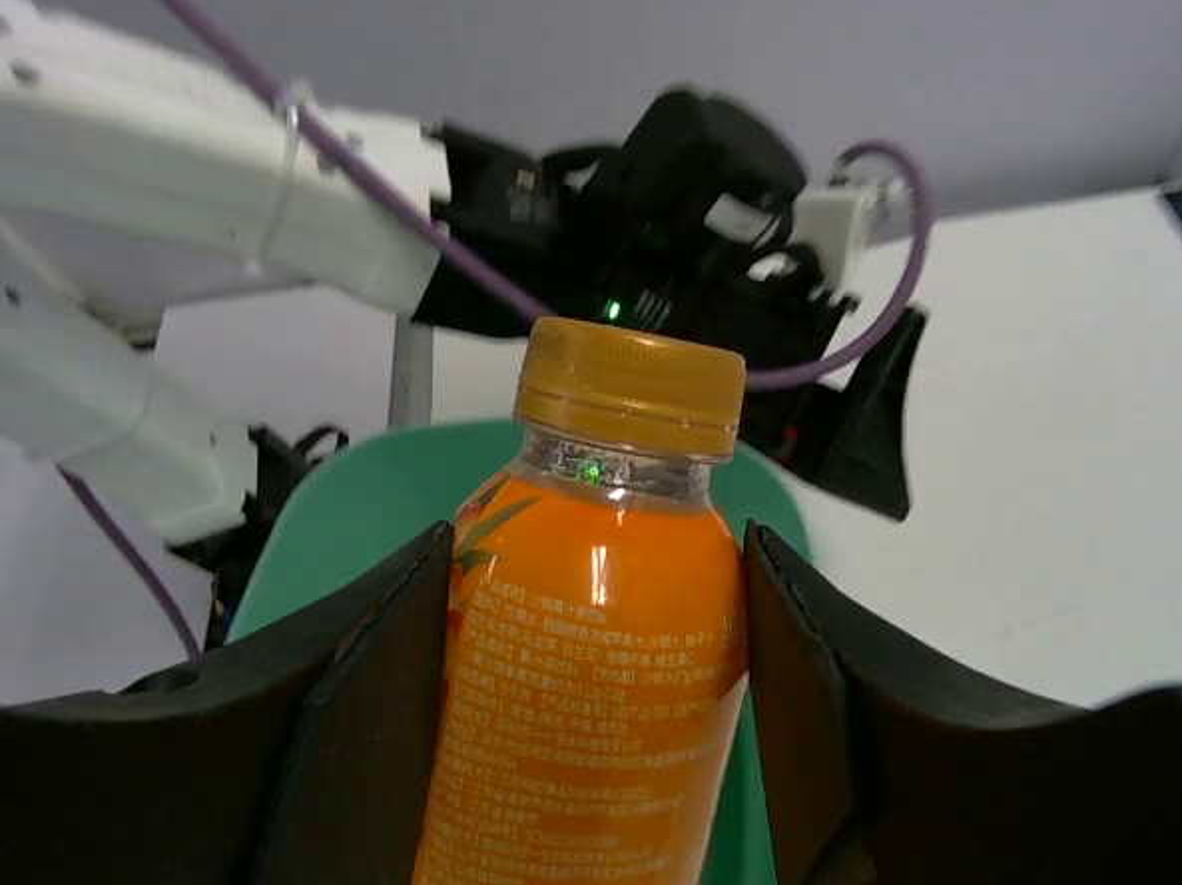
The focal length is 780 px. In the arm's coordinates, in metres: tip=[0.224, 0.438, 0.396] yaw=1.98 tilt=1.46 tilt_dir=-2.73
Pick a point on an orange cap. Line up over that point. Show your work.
Orange cap: at (604, 385)
Spot straight below the gripper: (605, 539)
Error right in the image ~ 0.005 m
Error up in the image ~ 0.006 m
Image right, in the arm's axes = (cos(yaw), sin(yaw)) = (cos(1.98), sin(1.98)) = (-0.398, 0.917)
Image up, in the arm's axes = (-sin(yaw), cos(yaw)) = (-0.917, -0.398)
Move = error right * image right + error up * image up = 0.005 * (-0.398, 0.917) + 0.006 * (-0.917, -0.398) = (-0.007, 0.002) m
Target = tip + move = (0.224, 0.438) + (-0.007, 0.002) = (0.217, 0.440) m
Distance to move = sqrt((-0.007)**2 + 0.002**2) = 0.007 m
Lined up already (within 0.02 m)? 0.007 < 0.02, so yes
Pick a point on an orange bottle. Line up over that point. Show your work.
Orange bottle: at (594, 610)
Spot straight below the gripper: (605, 539)
Error right in the image ~ 0.002 m
Error up in the image ~ -0.026 m
Image right, in the arm's axes = (cos(yaw), sin(yaw)) = (cos(1.98), sin(1.98)) = (-0.398, 0.917)
Image up, in the arm's axes = (-sin(yaw), cos(yaw)) = (-0.917, -0.398)
Move = error right * image right + error up * image up = 0.002 * (-0.398, 0.917) + (-0.026) * (-0.917, -0.398) = (0.023, 0.012) m
Target = tip + move = (0.224, 0.438) + (0.023, 0.012) = (0.247, 0.450) m
Distance to move = sqrt(0.023**2 + 0.012**2) = 0.026 m
Lined up already (within 0.02 m)? 0.026 >= 0.02, so no
